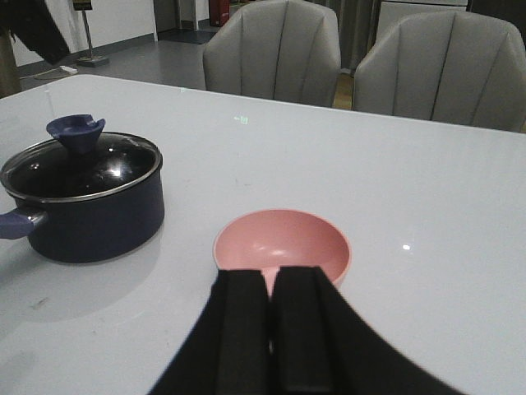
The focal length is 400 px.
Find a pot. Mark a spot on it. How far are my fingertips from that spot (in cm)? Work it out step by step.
Where the fingertips would meet: pixel (270, 299), depth ~ 11.7 cm
Pot: pixel (85, 187), depth ~ 42.8 cm
Ahead = object depth - fingertip depth = 42.8 - 11.7 = 31.1 cm
Right of the fingertips ~ -18.7 cm
Down from the fingertips ~ -3.3 cm
Distance = sqrt(ahead**2 + right**2 + down**2) = sqrt(31.1**2 + (-18.7)**2 + (-3.3)**2) = 36.4 cm
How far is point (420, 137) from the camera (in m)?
0.790
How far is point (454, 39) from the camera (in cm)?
116.4
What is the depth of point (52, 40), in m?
0.362
